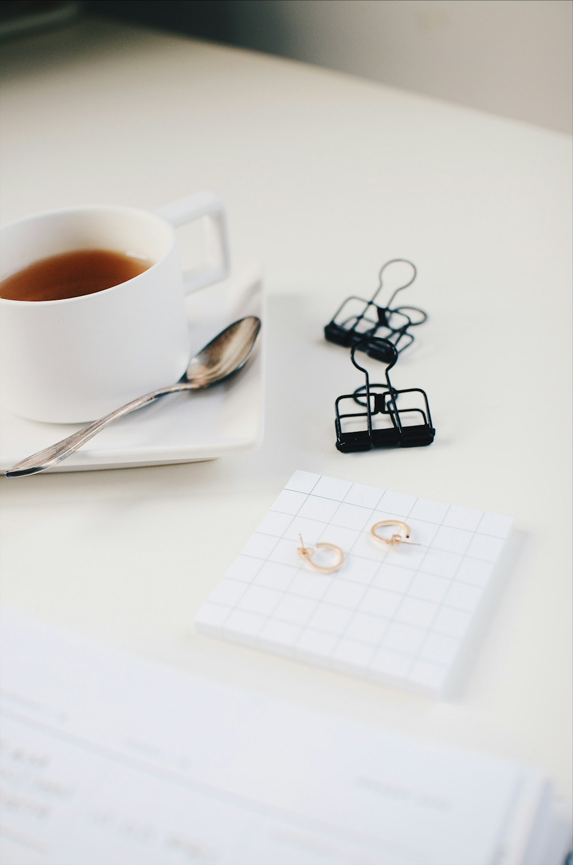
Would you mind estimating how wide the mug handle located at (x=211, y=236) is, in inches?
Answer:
It's about 0.7 in across.
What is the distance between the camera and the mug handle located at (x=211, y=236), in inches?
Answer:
Maybe 17.7 in.
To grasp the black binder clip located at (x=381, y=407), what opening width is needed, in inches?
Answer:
Approximately 1.2 in.
